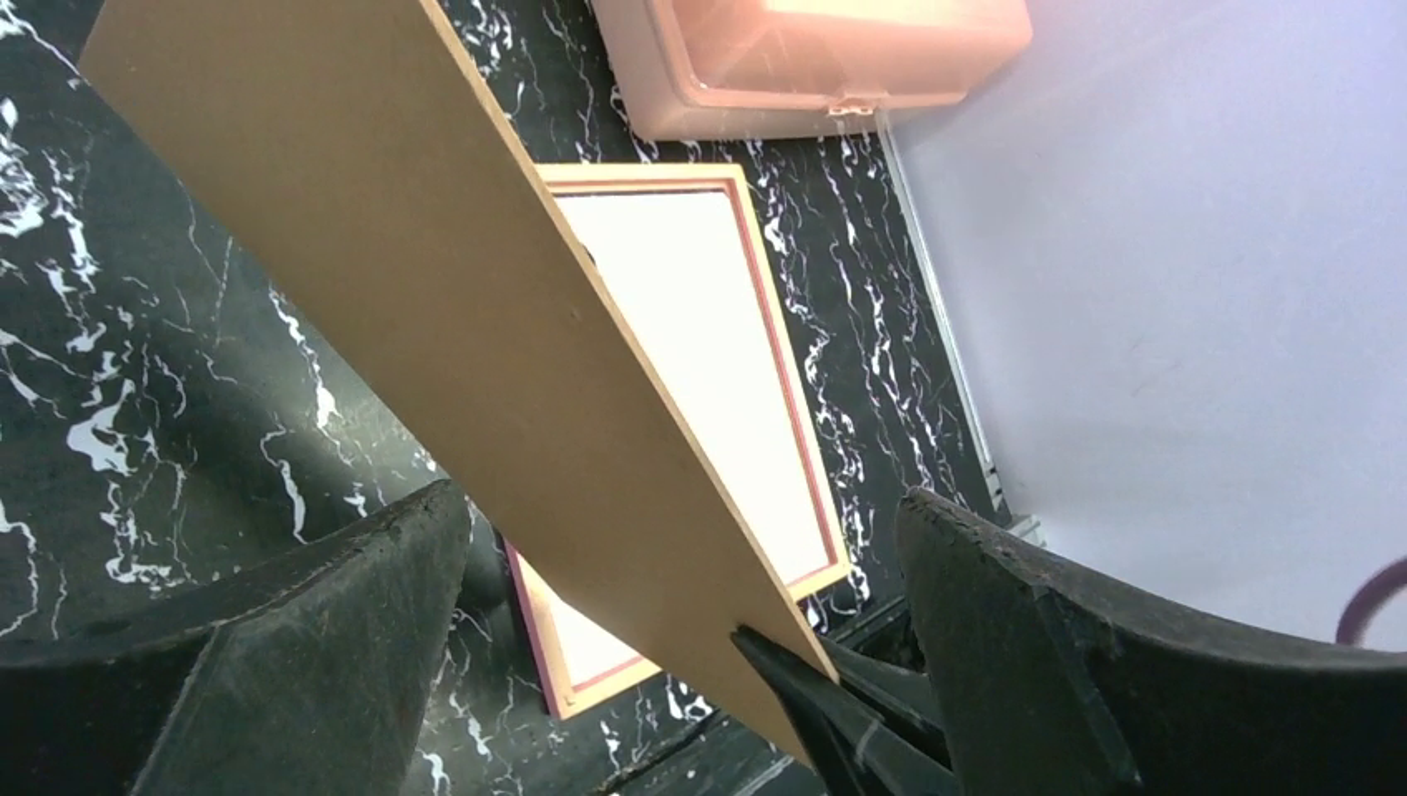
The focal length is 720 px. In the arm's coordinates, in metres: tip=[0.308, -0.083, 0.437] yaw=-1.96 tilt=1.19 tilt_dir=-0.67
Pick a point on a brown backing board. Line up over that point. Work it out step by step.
Brown backing board: pixel (359, 198)
Spot straight below the gripper: (322, 541)
Error right in the picture: about -0.053 m (as if seen from straight overhead; perspective puts the point's pixel right of the landing spot)
Error up in the picture: about 0.094 m
Picture right, in the arm's axes = (cos(yaw), sin(yaw)) = (cos(-1.96), sin(-1.96)) = (-0.379, -0.925)
Picture up, in the arm's axes = (-sin(yaw), cos(yaw)) = (0.925, -0.379)
Move = error right * picture right + error up * picture up = -0.053 * (-0.379, -0.925) + 0.094 * (0.925, -0.379) = (0.107, 0.013) m
Target = tip + move = (0.308, -0.083) + (0.107, 0.013) = (0.415, -0.070) m
Distance to move = sqrt(0.107^2 + 0.013^2) = 0.108 m
Lined up already (within 0.02 m)? 0.108 >= 0.02, so no
